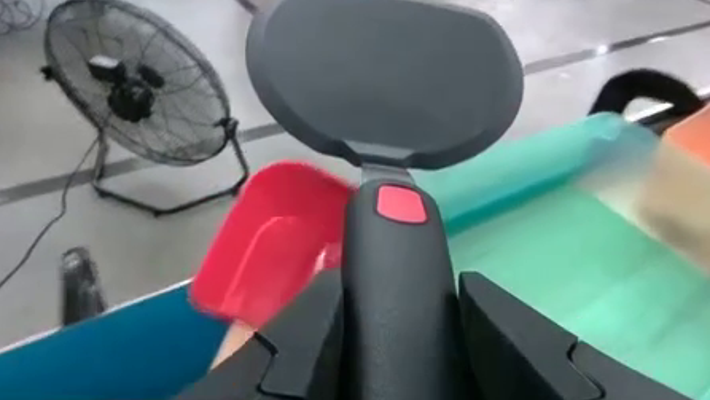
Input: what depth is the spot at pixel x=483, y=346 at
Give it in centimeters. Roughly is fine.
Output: 8 cm
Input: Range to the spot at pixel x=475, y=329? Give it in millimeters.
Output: 86 mm
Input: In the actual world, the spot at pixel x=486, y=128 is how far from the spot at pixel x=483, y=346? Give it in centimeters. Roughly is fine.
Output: 9 cm
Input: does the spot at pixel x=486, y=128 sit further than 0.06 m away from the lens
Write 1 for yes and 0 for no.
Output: 1
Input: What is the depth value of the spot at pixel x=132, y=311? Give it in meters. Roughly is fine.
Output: 0.21 m
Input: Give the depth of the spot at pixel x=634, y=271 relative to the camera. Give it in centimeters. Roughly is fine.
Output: 37 cm
